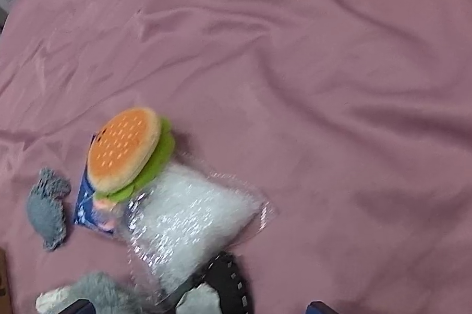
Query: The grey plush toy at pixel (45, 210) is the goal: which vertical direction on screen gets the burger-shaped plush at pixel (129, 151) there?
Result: down
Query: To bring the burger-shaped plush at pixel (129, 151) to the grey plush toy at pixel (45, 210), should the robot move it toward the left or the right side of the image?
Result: left
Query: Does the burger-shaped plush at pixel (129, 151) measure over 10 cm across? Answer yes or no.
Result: No.
